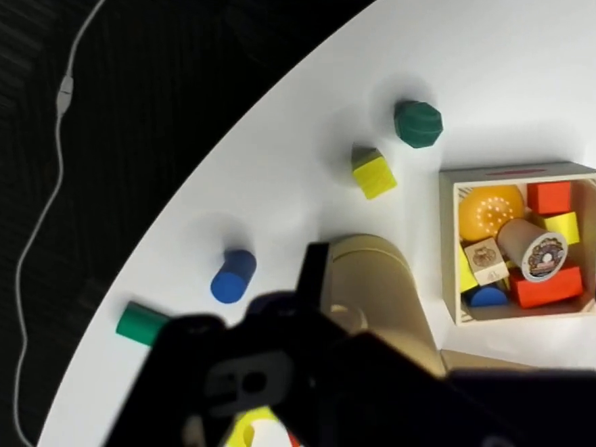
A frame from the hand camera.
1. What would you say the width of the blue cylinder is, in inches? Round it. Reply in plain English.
Maybe 1 inch.
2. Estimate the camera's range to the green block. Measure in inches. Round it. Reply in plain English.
Around 17 inches.
